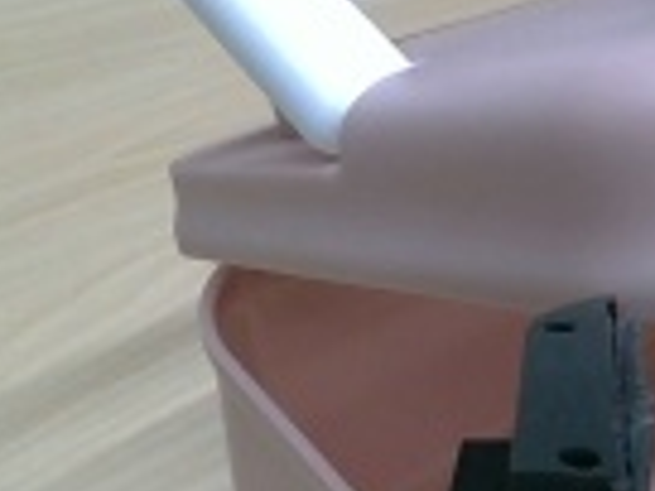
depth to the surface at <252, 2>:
17.0 centimetres.
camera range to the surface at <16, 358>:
38.4 centimetres.
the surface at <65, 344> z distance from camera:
38.9 centimetres.
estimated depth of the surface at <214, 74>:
51.6 centimetres.
